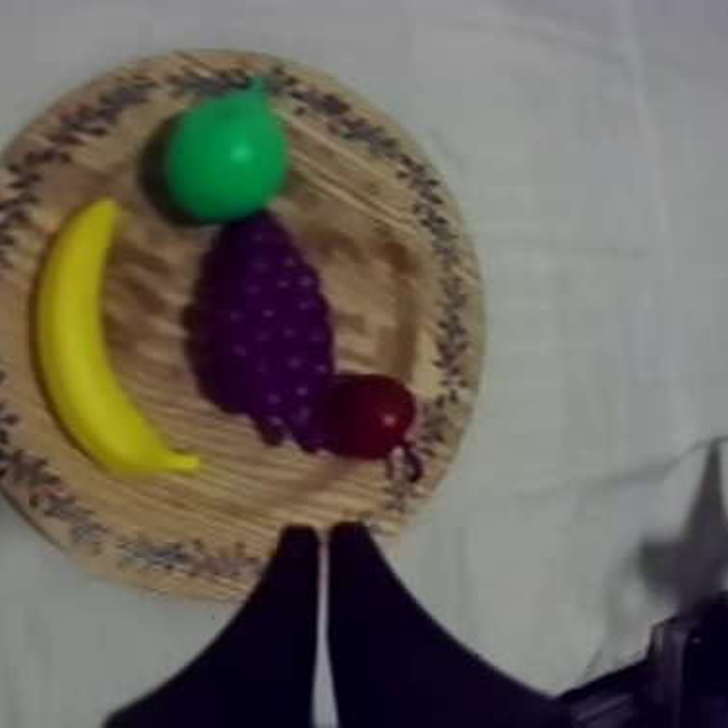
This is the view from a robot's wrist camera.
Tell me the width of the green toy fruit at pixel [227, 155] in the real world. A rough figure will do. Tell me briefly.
Around 3in across.

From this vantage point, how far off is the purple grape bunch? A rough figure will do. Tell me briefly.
15in from the camera.

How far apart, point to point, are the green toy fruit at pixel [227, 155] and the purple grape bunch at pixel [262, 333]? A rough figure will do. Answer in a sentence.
I'd say 4in.

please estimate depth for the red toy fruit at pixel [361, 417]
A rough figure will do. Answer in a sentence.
The red toy fruit at pixel [361, 417] sits about 16in away.

